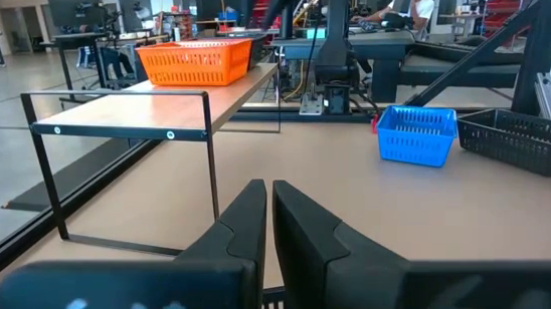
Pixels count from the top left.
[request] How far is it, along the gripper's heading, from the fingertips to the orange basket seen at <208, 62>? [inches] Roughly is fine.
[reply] 17 in.
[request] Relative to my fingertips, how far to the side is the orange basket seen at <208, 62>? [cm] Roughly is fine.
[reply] Left: 6 cm.
